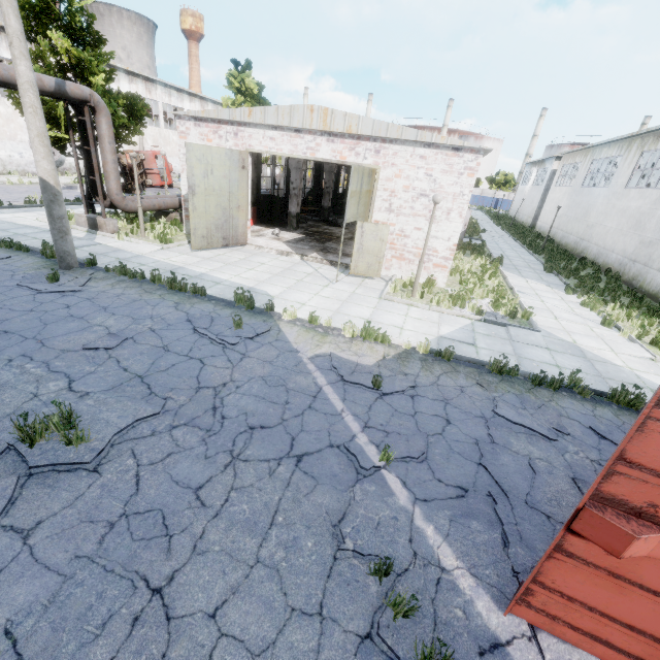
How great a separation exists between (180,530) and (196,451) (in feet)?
3.74

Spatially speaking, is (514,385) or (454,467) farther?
(514,385)

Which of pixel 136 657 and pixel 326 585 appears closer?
pixel 136 657

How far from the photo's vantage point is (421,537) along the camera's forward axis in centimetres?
394

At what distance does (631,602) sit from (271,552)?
326 cm

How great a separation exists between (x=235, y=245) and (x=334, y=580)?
563 inches

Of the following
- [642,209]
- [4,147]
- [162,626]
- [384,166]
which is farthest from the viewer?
[4,147]

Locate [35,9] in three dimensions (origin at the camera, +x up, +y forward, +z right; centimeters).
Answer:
(1230, 1268, -1131)

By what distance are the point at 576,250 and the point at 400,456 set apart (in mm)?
28492

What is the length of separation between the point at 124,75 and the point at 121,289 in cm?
3658

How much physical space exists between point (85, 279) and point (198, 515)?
28.3 feet

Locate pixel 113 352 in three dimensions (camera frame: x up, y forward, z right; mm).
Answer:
(-441, 6566, -4299)

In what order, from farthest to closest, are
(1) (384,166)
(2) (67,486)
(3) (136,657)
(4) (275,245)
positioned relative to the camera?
(4) (275,245) → (1) (384,166) → (2) (67,486) → (3) (136,657)

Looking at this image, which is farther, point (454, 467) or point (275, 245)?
point (275, 245)

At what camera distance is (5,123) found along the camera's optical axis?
25172mm

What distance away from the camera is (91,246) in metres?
12.5

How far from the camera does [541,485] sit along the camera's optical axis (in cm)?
484

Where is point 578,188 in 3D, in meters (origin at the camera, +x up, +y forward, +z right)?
(12.24, 28.48, 21.41)

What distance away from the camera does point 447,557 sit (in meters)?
3.76

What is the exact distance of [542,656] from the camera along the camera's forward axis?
10.0ft

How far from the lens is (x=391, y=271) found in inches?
545

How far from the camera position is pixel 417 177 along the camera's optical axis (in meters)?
12.2

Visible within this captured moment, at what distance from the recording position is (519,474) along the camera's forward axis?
4.96 metres
